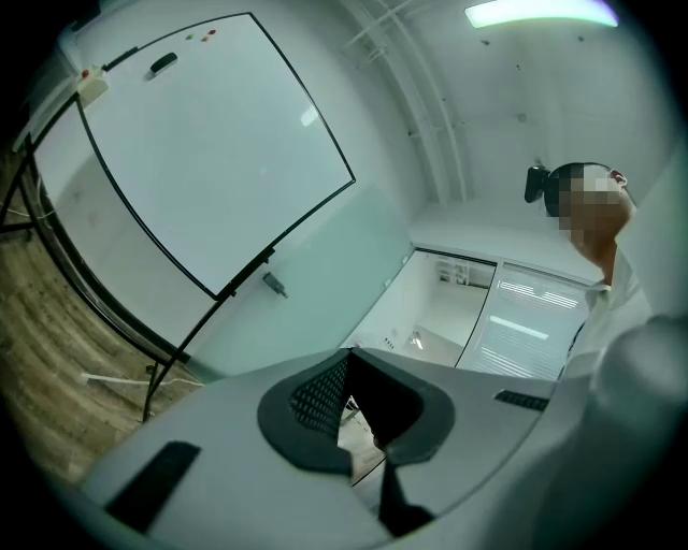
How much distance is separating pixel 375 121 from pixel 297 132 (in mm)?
1387

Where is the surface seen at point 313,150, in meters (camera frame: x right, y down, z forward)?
(-0.147, -0.540, 0.622)

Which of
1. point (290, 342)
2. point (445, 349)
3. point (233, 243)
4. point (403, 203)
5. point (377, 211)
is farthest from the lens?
point (445, 349)

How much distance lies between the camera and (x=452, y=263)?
2.490m

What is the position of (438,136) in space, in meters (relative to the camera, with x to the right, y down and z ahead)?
(1.110, -1.631, 1.470)

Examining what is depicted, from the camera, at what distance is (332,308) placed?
1.423 metres

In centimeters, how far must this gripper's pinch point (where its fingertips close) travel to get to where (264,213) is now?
65.1

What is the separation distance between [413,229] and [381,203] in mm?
636

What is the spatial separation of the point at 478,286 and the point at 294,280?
3.264 meters

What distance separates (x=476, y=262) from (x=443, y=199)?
1.074 m

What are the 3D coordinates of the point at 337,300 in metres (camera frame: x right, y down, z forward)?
(-0.082, 0.258, 1.424)

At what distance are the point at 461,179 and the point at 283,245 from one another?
2.163 m

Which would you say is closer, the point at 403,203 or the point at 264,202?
the point at 264,202

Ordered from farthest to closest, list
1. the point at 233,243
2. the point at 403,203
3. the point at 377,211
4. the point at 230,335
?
the point at 403,203 → the point at 377,211 → the point at 230,335 → the point at 233,243

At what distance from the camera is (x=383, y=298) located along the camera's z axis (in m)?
1.698

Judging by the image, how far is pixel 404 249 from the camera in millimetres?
1624

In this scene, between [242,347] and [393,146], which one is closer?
[242,347]

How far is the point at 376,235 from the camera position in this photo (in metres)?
1.492

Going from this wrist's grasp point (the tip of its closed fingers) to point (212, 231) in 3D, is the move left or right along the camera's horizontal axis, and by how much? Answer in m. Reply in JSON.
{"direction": "left", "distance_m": 0.498}

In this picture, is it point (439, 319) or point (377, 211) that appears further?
point (439, 319)

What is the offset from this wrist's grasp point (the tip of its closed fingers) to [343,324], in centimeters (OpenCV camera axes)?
(-3.5, 46.1, 139.6)

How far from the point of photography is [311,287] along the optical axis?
4.208 ft

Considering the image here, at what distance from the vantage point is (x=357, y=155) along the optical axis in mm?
1334

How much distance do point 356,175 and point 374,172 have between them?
25.5 centimetres

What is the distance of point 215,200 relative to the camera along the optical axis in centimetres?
46.4

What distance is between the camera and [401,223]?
1611 mm

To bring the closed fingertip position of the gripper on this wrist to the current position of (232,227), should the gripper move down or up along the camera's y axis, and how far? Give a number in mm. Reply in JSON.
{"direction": "up", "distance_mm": 220}
